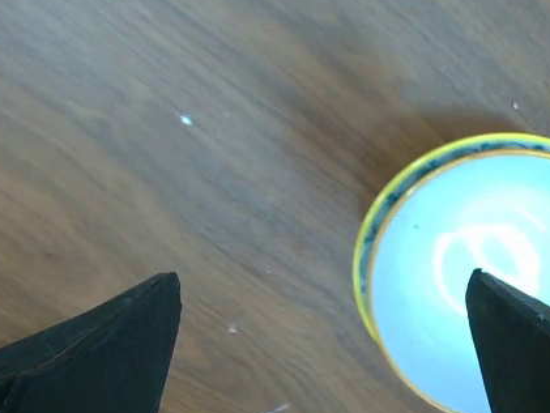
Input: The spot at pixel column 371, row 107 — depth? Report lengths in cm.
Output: 25.3 cm
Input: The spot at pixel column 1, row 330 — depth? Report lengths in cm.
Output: 32.3 cm
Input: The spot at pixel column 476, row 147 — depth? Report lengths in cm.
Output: 19.7 cm
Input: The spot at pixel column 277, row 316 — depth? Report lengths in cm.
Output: 29.4 cm
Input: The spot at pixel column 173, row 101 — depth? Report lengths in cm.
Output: 26.8 cm
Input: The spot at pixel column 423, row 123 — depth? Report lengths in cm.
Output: 25.1 cm
